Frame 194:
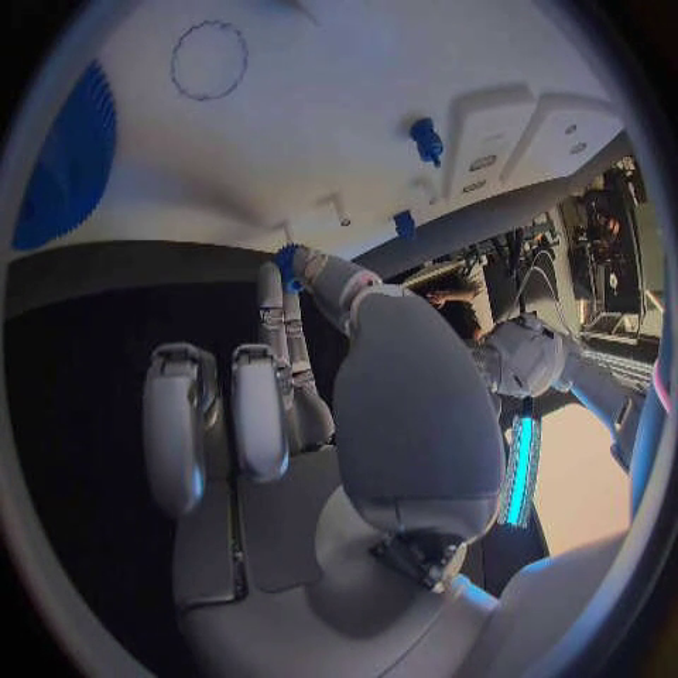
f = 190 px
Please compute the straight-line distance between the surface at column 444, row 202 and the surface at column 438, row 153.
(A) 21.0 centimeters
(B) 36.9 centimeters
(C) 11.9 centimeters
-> C
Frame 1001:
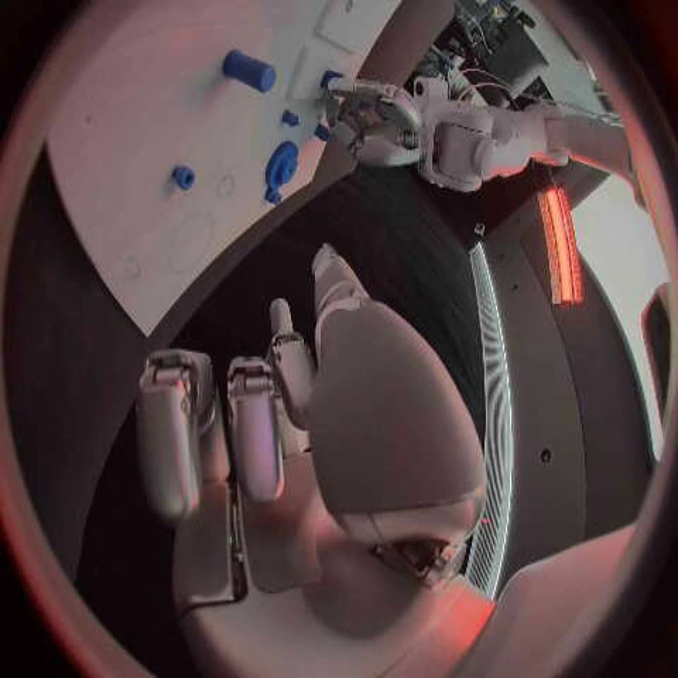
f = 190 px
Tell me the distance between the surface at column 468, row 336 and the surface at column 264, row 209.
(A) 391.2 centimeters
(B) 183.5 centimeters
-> B
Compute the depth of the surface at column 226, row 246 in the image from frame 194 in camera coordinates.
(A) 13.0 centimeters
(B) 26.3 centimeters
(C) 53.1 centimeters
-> A
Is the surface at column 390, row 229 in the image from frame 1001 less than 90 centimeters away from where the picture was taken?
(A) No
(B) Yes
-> A
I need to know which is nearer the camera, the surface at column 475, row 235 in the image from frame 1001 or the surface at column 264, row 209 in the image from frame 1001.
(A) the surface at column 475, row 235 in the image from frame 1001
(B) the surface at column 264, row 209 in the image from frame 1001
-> B
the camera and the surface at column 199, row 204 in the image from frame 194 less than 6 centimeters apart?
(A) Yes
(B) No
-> B
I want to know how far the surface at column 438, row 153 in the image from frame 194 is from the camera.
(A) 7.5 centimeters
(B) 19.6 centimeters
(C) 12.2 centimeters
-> A
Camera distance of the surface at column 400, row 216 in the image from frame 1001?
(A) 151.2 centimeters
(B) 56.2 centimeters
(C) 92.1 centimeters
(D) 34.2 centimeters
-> A
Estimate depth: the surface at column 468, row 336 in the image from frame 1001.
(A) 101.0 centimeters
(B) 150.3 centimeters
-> B
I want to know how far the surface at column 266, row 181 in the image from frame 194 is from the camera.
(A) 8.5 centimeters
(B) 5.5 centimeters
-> A
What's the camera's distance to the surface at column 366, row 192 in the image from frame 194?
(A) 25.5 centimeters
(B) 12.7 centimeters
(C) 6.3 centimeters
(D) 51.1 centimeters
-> B
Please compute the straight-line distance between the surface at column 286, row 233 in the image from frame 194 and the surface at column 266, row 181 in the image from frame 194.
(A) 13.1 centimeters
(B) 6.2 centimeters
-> B
